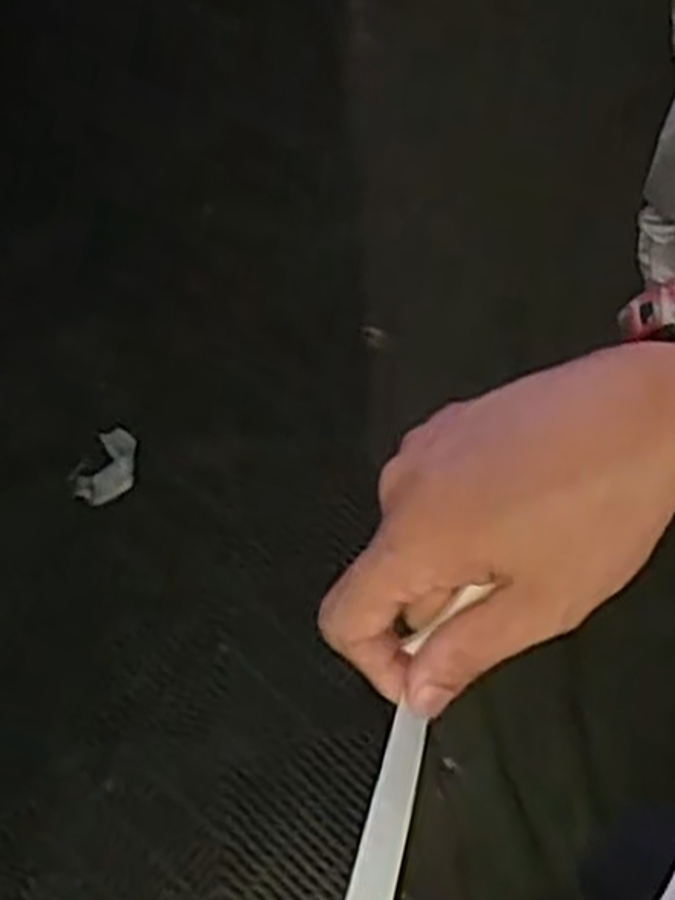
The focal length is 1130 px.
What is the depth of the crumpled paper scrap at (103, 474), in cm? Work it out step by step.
Endpoints: (132, 435), (87, 505)
Real size ≈ 11.4 cm
Size in the image = √((132 - 87)² + (505 - 435)²) = 83 px
Distance from the camera = focal length × real size / size in the image = 1130 × 11.4 / 83 = 155.2 cm
